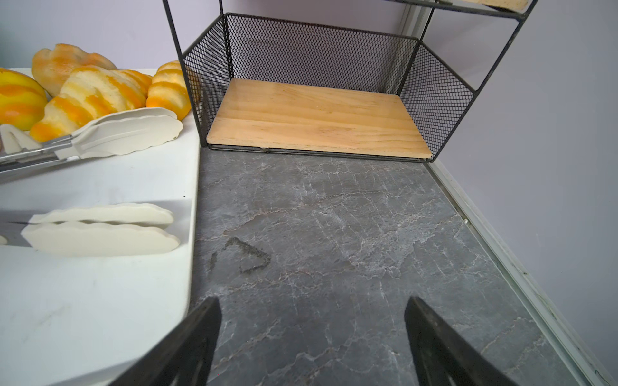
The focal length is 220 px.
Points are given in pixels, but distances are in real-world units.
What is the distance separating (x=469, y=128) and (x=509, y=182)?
0.233ft

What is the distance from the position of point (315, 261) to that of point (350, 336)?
0.057m

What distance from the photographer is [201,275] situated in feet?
0.552

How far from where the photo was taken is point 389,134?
0.999ft

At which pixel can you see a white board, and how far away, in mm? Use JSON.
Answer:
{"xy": [100, 301], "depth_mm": 146}

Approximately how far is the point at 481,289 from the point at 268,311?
185 millimetres

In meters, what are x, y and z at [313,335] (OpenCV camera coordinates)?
(0.001, 0.099, 0.153)

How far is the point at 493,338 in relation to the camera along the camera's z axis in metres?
0.167

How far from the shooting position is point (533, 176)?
0.691 ft

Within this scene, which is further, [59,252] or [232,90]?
[232,90]

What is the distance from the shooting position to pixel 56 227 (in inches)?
5.69

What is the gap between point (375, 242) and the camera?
0.680 feet

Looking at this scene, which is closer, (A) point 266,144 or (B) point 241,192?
(B) point 241,192

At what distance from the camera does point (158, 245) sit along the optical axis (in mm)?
163

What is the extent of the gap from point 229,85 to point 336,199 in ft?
0.784

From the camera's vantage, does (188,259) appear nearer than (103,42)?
Yes

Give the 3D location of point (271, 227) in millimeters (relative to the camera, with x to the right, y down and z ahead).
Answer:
(-38, 37, 203)

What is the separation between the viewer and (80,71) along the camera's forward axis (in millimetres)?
240
